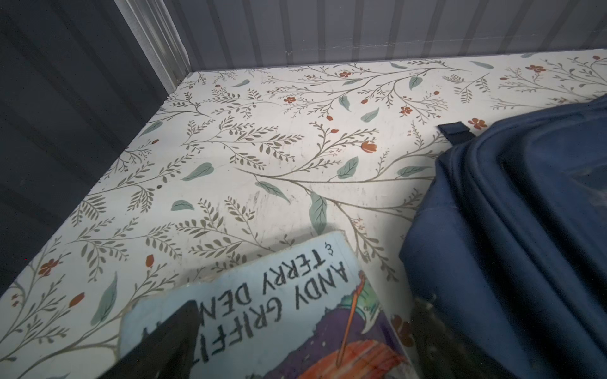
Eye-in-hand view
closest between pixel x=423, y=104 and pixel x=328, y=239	pixel x=328, y=239
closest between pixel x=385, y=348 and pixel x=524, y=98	pixel x=385, y=348
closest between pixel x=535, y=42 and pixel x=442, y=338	pixel x=442, y=338
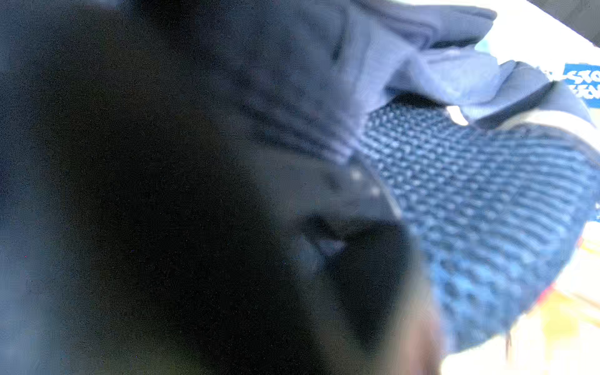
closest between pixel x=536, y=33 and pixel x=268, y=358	pixel x=268, y=358
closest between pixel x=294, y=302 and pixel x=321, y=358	pixel x=321, y=358
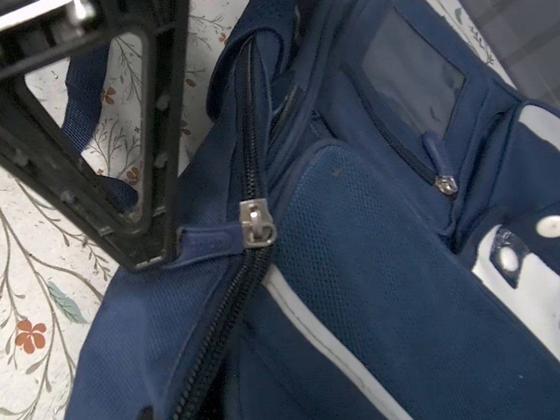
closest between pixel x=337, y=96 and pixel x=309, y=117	pixel x=309, y=117
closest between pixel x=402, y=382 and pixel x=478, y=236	pixel x=402, y=382
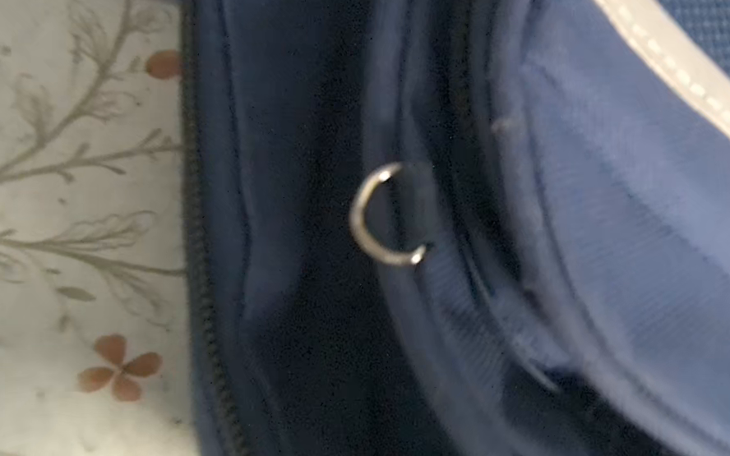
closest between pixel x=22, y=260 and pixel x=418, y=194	pixel x=418, y=194
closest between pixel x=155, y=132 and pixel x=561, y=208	pixel x=561, y=208
